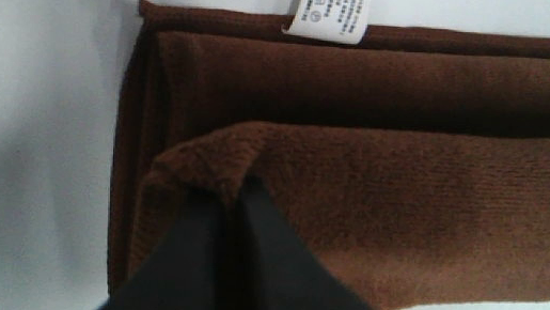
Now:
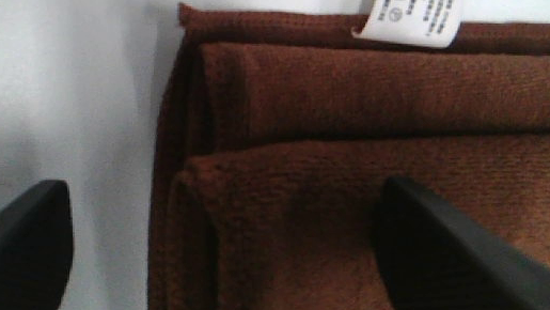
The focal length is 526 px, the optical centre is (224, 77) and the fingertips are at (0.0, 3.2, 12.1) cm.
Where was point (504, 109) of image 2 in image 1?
[403, 91]
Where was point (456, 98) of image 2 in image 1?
[364, 81]
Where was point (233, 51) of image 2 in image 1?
[183, 38]
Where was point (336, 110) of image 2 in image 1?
[268, 87]
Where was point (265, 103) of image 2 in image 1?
[209, 79]
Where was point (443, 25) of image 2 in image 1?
[354, 26]
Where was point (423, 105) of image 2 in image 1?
[337, 85]
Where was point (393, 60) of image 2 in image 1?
[313, 51]
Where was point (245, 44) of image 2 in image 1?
[193, 33]
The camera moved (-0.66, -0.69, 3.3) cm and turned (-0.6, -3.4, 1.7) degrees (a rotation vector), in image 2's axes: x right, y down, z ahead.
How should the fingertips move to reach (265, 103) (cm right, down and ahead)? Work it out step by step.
Match in image 1: (209, 79)
Lens distortion: small
With the camera's turn undone = (209, 79) rotated by (0.6, 3.4, -1.7) degrees = (240, 73)
Shift in y = 73 - 103 = -30 px
Pixels from centre = 73 - 77 = -4 px
Depth = (focal length × move down - pixels from centre × move ahead) / shift = (526 × (-0.69) - (-4) × 3.3) / (-30) = (-362.94 - (-13.2)) / (-30) = -349.74 / (-30) = 11.7 cm
Right of the camera = (x - centre x) × depth / focal length = (265 - 224) × 11.7 / 526 = 0.9 cm
Down from the camera = (y - centre y) × depth / focal length = (103 - 77) × 11.7 / 526 = 0.6 cm
From the fingertips = (right, down, depth) - fingertips = (0.9, 0.6, 11.7) - (0.0, 3.2, 12.1) = (0.9, -2.6, -0.4) cm
Between the fingers? no
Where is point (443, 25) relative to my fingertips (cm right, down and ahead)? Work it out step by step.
Match in image 1: (354, 26)
Lens distortion: small
With the camera's turn undone = (354, 26) rotated by (0.6, 3.4, -1.7) degrees = (386, 15)
Shift in x = 386 - 443 = -57 px
Pixels from centre = 386 - 224 = 162 px
Depth = (focal length × move right - pixels from centre × move ahead) / shift = (526 × (-0.66) - 162 × 3.3) / (-57) = (-347.16 - 534.6) / (-57) = -881.76 / (-57) = 15.5 cm
Right of the camera = (x - centre x) × depth / focal length = (443 - 224) × 15.5 / 526 = 6.5 cm
Down from the camera = (y - centre y) × depth / focal length = (25 - 77) × 15.5 / 526 = -1.5 cm
From the fingertips = (right, down, depth) - fingertips = (6.5, -1.5, 15.5) - (0.0, 3.2, 12.1) = (6.5, -4.7, 3.4) cm
Between the fingers? no
